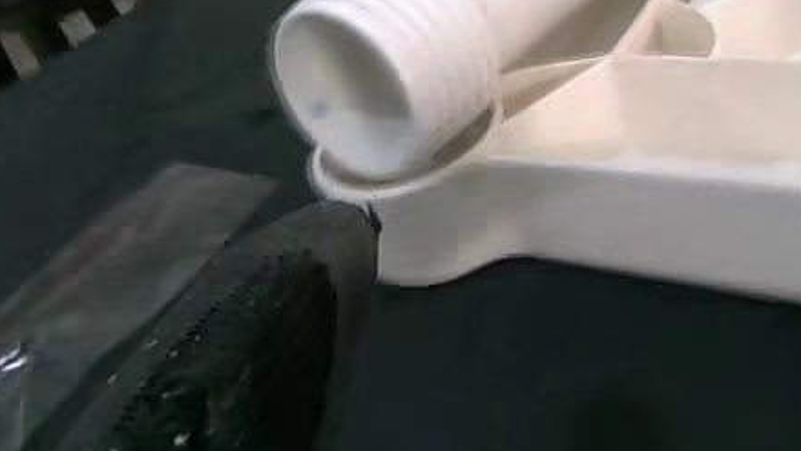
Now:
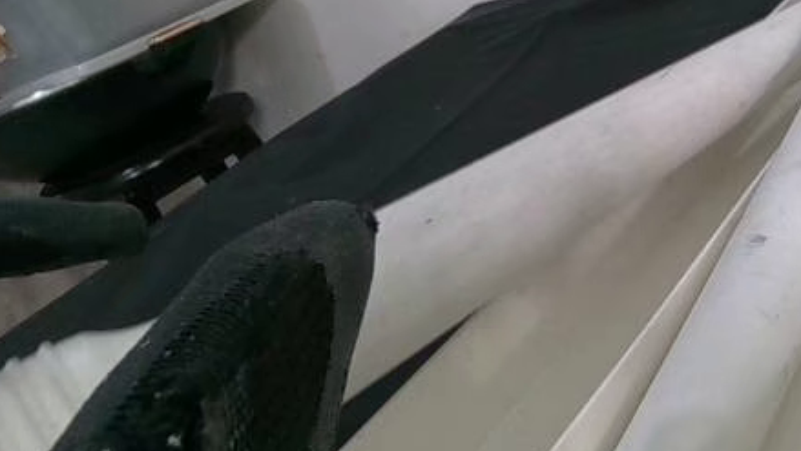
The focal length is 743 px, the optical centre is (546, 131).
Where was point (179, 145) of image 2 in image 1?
out of view
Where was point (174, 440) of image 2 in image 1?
on the gripper
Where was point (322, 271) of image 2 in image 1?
on the gripper
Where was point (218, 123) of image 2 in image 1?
out of view
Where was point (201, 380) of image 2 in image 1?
on the gripper
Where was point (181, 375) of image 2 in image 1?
on the gripper
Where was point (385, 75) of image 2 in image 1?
out of view
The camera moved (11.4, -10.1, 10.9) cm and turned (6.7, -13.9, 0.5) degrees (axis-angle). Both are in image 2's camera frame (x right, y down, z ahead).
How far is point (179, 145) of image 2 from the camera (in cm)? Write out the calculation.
Match in image 1: out of view, so can't triangulate
Depth by eye ≈ 92.6 cm
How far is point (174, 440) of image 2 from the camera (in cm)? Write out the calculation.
Match in image 1: it moves with the camera, so can't triangulate
Depth by eye ≈ 5.8 cm
